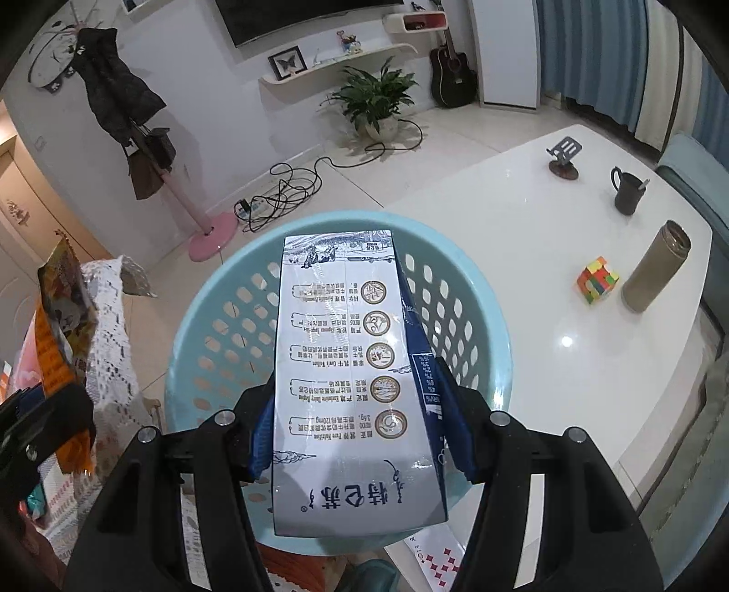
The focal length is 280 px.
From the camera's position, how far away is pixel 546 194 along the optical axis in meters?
0.531

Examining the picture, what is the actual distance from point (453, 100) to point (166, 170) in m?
1.955

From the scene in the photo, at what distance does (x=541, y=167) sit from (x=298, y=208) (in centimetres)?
111.9

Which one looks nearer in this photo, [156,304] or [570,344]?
[570,344]

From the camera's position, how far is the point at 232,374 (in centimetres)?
26.3

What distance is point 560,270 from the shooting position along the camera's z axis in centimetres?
42.5

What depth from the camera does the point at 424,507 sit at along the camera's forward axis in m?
0.070

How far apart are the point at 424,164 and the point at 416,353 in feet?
4.794

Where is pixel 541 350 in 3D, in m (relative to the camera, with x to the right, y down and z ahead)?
(0.273, 0.085, 0.364)

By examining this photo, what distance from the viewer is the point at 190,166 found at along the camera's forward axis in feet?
4.180

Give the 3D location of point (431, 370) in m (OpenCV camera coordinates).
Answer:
(0.025, 0.028, 0.100)

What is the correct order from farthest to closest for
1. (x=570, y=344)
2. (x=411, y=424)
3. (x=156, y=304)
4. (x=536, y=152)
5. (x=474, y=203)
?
(x=156, y=304)
(x=536, y=152)
(x=474, y=203)
(x=570, y=344)
(x=411, y=424)

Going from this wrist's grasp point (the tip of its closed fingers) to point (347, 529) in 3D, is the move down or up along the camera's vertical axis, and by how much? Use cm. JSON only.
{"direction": "down", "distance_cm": 3.7}

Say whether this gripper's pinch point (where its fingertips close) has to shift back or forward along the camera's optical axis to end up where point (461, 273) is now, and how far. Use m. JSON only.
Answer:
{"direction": "forward", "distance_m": 0.054}

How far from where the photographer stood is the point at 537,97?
1.385 m

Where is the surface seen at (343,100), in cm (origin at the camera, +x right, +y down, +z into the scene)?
(-12.8, -122.6, 146.0)

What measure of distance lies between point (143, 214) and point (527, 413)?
1.947 metres

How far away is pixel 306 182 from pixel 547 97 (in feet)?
6.804

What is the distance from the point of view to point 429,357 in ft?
0.338

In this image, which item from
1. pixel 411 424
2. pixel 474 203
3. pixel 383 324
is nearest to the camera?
pixel 411 424

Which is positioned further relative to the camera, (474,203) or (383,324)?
(474,203)

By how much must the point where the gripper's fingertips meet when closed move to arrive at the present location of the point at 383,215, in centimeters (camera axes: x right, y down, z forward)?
(1.6, -10.4, 10.3)

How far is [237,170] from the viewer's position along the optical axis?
1462 millimetres

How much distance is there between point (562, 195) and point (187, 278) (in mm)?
1647

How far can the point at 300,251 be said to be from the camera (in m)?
0.128

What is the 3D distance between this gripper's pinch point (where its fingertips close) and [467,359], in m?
0.106

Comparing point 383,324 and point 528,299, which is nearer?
point 383,324
